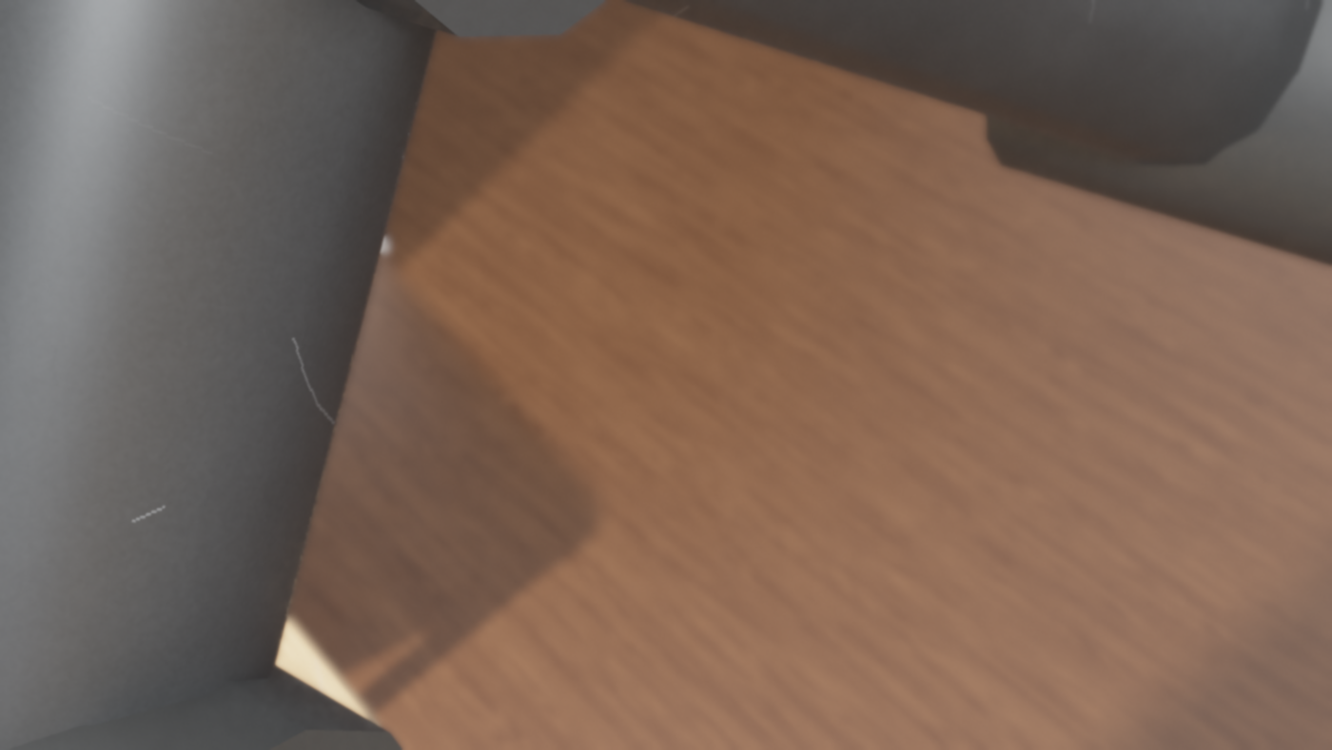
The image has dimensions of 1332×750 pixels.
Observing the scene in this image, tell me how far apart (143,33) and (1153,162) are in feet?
0.735

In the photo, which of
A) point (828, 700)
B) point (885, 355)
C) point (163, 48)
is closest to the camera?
point (163, 48)

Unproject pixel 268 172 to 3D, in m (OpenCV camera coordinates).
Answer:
(-0.040, -0.021, 0.156)

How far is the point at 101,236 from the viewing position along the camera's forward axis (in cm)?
15.0

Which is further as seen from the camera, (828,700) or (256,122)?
(828,700)

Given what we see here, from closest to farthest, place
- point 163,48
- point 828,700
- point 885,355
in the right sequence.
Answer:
point 163,48, point 828,700, point 885,355

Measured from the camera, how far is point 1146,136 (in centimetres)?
28.9

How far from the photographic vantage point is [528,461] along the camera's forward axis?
1.803 metres

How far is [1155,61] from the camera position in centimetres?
26.3

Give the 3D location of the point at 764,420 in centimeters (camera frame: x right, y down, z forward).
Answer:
(11.8, 5.4, 183.8)

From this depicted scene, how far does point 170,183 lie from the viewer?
0.496 ft

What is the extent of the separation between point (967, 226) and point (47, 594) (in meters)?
2.022

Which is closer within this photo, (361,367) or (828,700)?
(828,700)

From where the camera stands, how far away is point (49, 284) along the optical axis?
0.493 feet

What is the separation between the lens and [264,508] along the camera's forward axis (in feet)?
0.563

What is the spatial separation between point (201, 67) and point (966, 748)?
4.682ft

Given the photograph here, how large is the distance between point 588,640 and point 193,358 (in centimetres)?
146.9

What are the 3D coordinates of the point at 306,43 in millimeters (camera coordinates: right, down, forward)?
(-36, -33, 154)

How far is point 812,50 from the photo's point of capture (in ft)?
0.772

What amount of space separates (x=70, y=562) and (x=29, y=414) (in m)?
0.017

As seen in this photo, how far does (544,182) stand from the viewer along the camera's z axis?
2.235 m

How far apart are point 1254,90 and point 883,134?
2.037 meters
